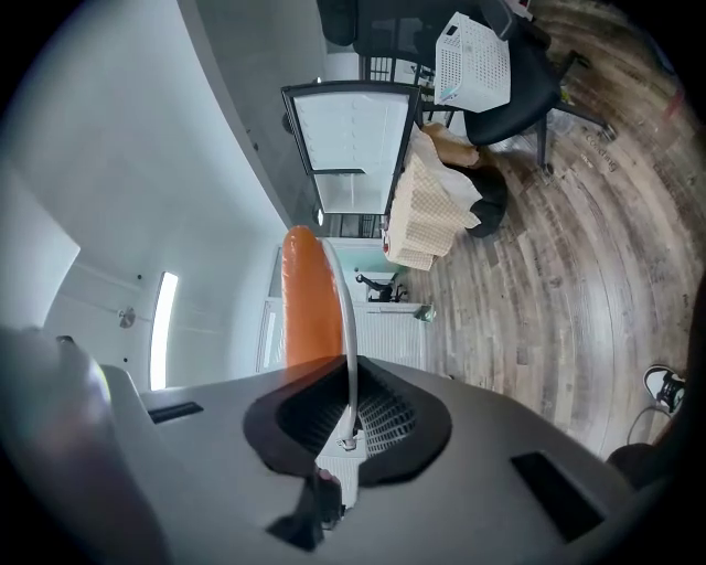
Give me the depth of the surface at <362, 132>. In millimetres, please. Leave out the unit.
482
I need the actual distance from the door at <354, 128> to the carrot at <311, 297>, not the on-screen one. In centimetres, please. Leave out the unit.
64.2
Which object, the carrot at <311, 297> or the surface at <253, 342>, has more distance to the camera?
surface at <253, 342>
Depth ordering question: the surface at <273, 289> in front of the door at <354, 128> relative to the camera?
no
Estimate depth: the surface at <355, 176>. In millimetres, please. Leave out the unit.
963
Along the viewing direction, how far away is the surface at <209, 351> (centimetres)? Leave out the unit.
177.7
